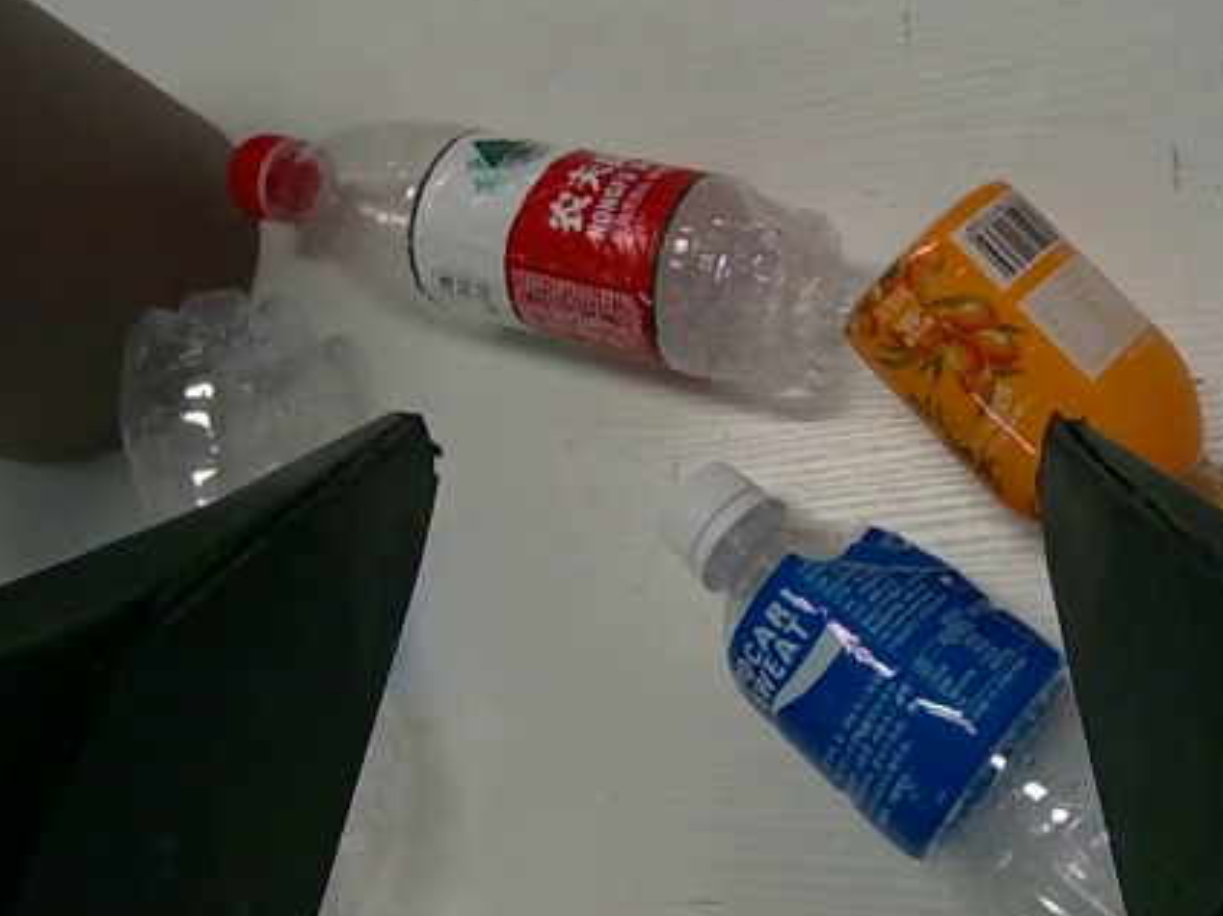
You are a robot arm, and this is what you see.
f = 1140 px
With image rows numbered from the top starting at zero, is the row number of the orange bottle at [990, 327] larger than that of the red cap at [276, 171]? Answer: Yes
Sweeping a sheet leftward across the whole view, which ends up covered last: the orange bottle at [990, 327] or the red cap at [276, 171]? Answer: The red cap
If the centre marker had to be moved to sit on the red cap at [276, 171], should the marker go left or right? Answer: Left
